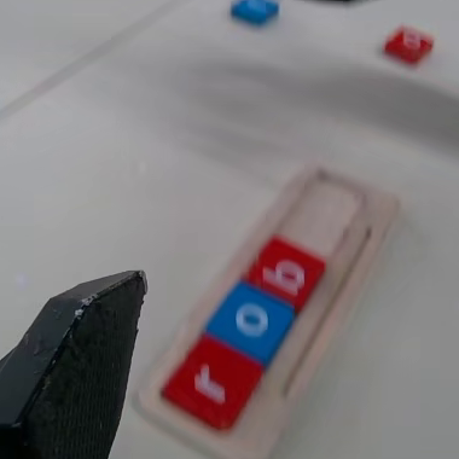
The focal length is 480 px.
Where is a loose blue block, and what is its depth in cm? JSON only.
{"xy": [255, 7], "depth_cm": 38.3}
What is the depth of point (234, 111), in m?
0.314
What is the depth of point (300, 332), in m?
0.213
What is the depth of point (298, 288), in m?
0.224
